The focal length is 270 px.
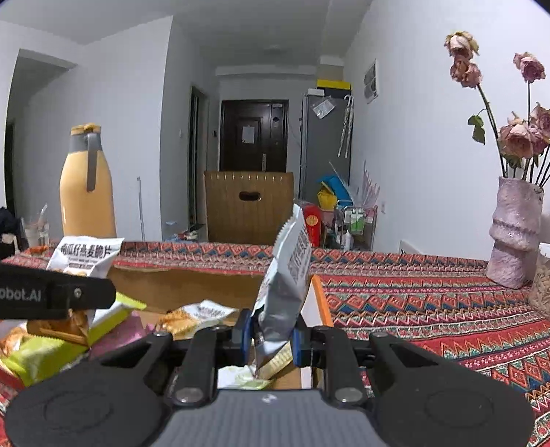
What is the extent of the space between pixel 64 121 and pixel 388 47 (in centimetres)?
354.3

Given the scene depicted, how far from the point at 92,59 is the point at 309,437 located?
3822 mm

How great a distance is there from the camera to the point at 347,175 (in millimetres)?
2982

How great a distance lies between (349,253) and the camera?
0.60 m

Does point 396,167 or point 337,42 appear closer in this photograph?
point 396,167

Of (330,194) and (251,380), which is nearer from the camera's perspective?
(251,380)

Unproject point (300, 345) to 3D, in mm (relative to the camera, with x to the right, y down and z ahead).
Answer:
(10, 45, 93)

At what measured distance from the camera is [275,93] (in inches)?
175.57

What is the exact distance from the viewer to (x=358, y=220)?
6.129ft

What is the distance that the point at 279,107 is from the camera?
455.8cm

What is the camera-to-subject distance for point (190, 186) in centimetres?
360.0

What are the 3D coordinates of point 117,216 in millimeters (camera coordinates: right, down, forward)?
(-1776, -115, 2717)

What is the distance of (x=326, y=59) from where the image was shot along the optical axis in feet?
10.77

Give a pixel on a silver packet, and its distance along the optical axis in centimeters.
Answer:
(288, 280), 10.9 centimeters

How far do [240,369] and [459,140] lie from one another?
112.4 centimetres

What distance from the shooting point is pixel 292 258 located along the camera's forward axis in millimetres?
116

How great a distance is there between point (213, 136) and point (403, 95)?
359.4cm

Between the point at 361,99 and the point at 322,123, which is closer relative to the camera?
the point at 361,99
